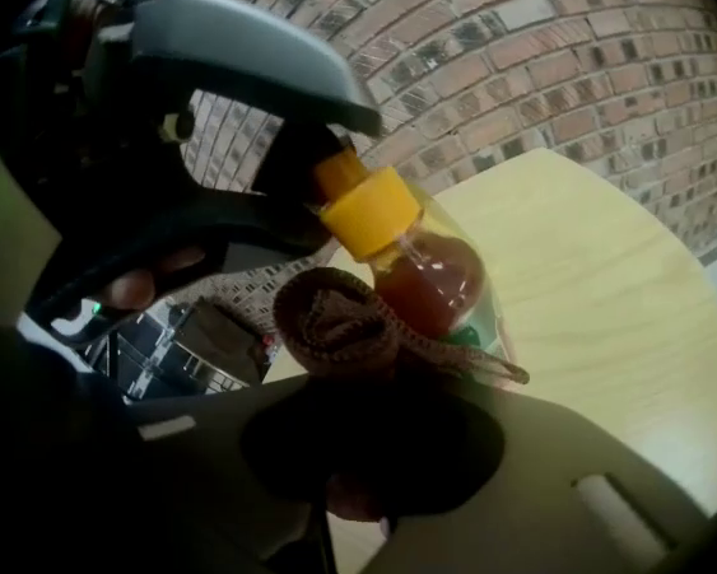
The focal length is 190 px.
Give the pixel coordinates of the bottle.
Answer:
(436,276)

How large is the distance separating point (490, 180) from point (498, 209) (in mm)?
115

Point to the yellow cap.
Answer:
[371,210]

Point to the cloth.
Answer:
(340, 323)

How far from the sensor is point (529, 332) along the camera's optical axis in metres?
0.115

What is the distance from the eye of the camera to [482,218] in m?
0.237

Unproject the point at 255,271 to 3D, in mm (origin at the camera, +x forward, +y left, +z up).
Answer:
(955, 541, 74)

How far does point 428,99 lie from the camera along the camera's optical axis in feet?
0.834

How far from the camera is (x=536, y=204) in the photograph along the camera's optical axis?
0.174 meters

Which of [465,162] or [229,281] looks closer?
[465,162]

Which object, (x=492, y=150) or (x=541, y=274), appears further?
(x=492, y=150)

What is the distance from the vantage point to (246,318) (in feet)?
5.485

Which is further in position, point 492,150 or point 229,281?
point 229,281

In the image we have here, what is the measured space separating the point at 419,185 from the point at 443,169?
66 mm

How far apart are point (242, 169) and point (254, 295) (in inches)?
34.51

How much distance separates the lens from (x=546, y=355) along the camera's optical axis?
96 millimetres

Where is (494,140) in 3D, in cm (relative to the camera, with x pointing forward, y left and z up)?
(26.4, -26.8, 29.1)

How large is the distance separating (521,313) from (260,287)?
1178 millimetres

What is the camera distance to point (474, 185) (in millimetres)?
308

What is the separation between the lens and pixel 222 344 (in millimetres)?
1460
